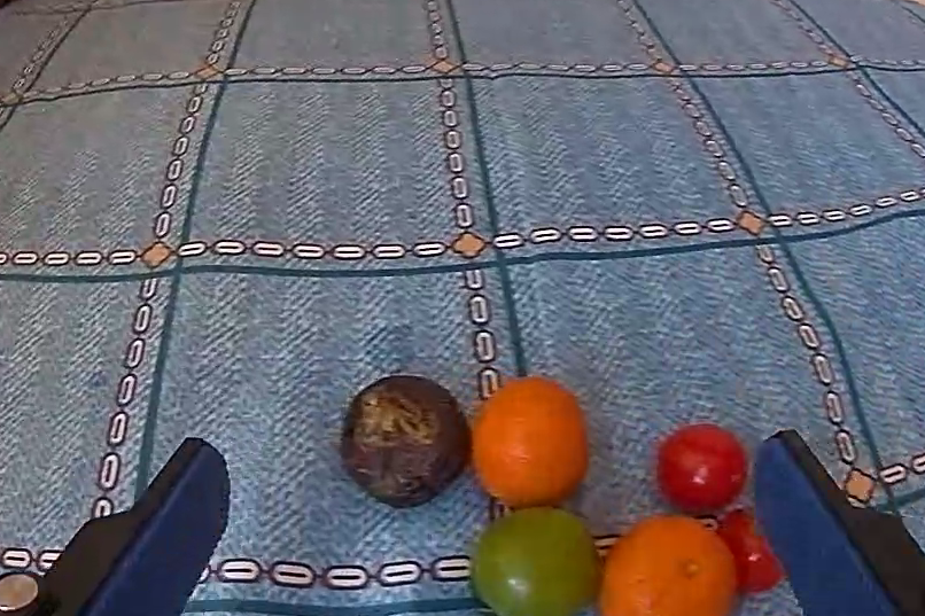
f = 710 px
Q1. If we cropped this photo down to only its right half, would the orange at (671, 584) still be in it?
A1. yes

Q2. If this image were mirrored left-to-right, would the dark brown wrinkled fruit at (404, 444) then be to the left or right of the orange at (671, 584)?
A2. right

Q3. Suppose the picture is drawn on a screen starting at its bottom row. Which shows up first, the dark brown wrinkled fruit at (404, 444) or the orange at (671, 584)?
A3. the orange

